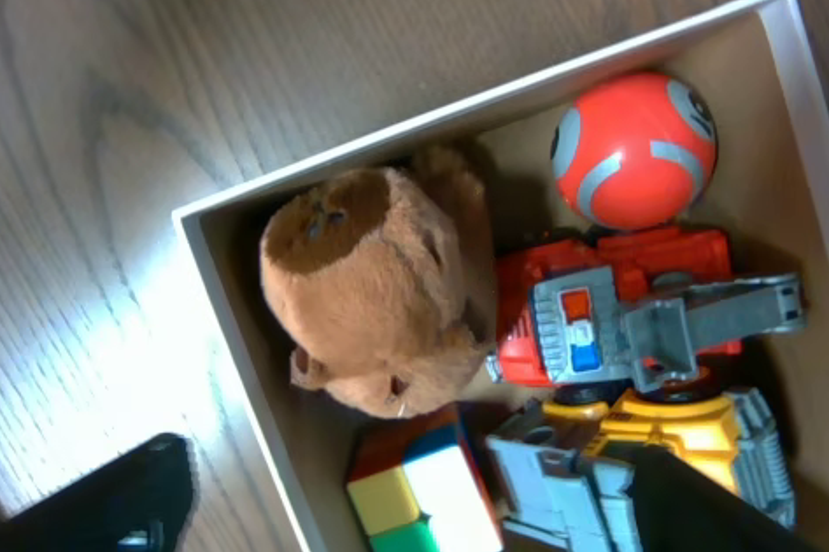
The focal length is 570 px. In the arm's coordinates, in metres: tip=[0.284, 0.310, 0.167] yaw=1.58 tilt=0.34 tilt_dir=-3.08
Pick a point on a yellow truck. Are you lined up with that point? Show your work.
Yellow truck: at (701, 433)
Where the gripper would land: (413, 359)
Offset right in the image ≈ 0.100 m
Offset up in the image ≈ -0.028 m
Image right, in the arm's axes = (cos(yaw), sin(yaw)) = (cos(1.58), sin(1.58)) = (-0.009, 1.000)
Image up, in the arm's axes = (-sin(yaw), cos(yaw)) = (-1.000, -0.009)
Move = offset right × image right + offset up × image up = 0.100 × (-0.009, 1.000) + (-0.028) × (-1.000, -0.009) = (0.027, 0.100) m
Goal = tip + move = (0.284, 0.310) + (0.027, 0.100) = (0.311, 0.410) m
Distance to move = √(0.027² + 0.100²) = 0.104 m
Lined up (within 0.02 m)? 0.104 ≥ 0.02, so no
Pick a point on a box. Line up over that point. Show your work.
Box: at (225, 321)
Where the gripper would land: (413, 359)
Offset right in the image ≈ -0.059 m
Offset up in the image ≈ 0.013 m
Image right, in the arm's axes = (cos(yaw), sin(yaw)) = (cos(1.58), sin(1.58)) = (-0.009, 1.000)
Image up, in the arm's axes = (-sin(yaw), cos(yaw)) = (-1.000, -0.009)
Move = offset right × image right + offset up × image up = -0.059 × (-0.009, 1.000) + 0.013 × (-1.000, -0.009) = (-0.012, -0.059) m
Goal = tip + move = (0.284, 0.310) + (-0.012, -0.059) = (0.272, 0.251) m
Distance to move = √((-0.012)² + (-0.059)²) = 0.060 m
Lined up before moving (within 0.02 m)? 0.060 ≥ 0.02, so no
